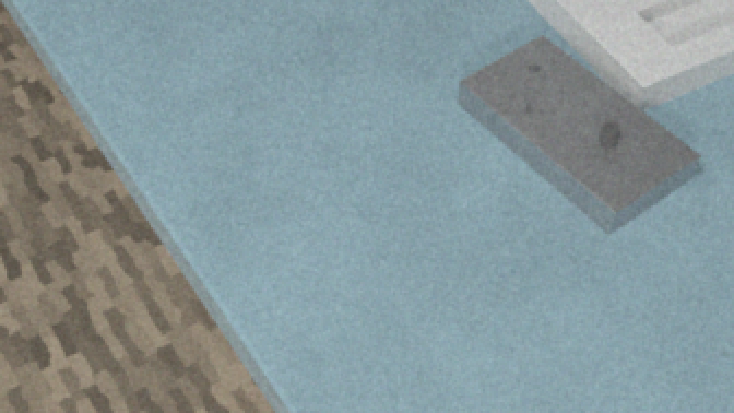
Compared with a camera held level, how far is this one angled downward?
51 degrees
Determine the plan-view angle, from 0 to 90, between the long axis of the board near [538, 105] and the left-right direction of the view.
53 degrees
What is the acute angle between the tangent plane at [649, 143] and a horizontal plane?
0 degrees
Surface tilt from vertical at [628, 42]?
90 degrees
